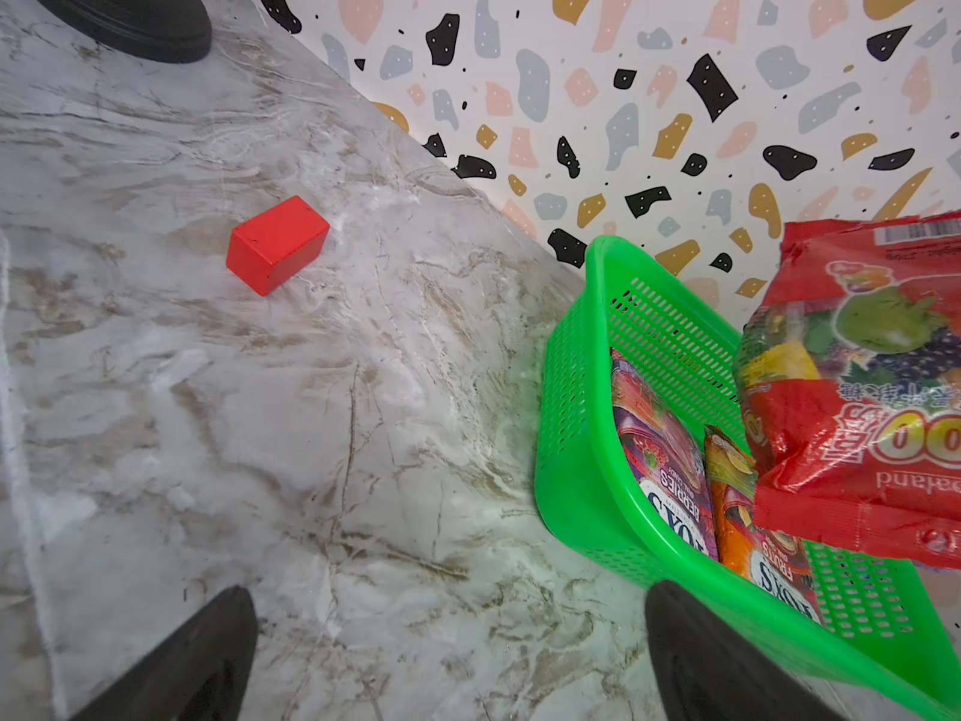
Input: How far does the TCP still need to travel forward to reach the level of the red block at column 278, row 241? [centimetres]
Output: I'd say 17.9 centimetres.
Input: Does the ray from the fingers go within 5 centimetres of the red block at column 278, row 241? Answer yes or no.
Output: No
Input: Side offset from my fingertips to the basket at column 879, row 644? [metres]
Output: From here, 0.340 metres right.
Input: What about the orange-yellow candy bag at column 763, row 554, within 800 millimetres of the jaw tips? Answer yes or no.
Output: Yes
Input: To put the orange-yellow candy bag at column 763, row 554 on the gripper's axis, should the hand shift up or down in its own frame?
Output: It's down.
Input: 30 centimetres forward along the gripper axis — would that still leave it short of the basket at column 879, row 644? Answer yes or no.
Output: No
